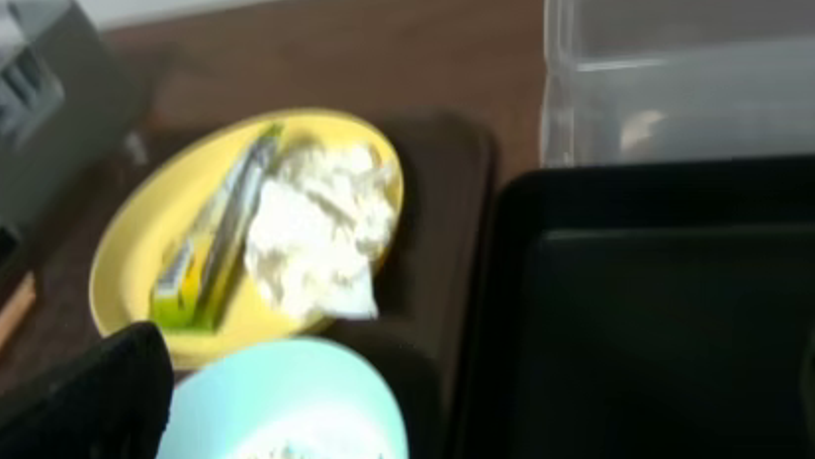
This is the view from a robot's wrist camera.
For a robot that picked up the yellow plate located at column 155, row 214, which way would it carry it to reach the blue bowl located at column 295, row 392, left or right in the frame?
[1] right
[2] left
1
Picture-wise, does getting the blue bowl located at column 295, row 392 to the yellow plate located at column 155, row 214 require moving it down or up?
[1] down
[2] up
2
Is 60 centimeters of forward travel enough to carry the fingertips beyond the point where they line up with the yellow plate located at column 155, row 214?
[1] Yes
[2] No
1
